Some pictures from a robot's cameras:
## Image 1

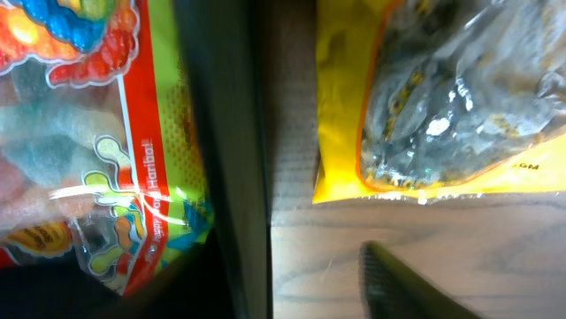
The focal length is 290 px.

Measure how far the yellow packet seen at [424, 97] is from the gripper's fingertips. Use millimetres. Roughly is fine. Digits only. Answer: 69
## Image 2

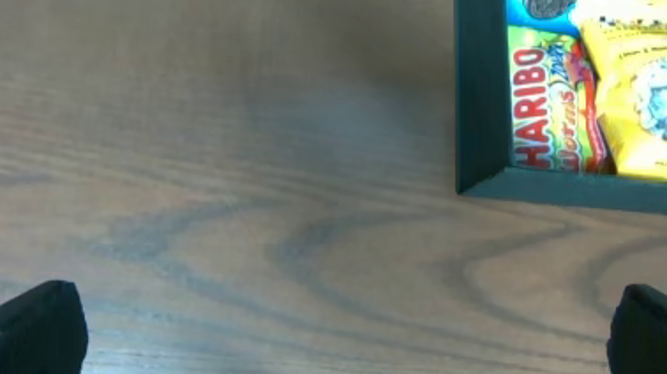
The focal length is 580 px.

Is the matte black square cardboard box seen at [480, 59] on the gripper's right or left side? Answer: right
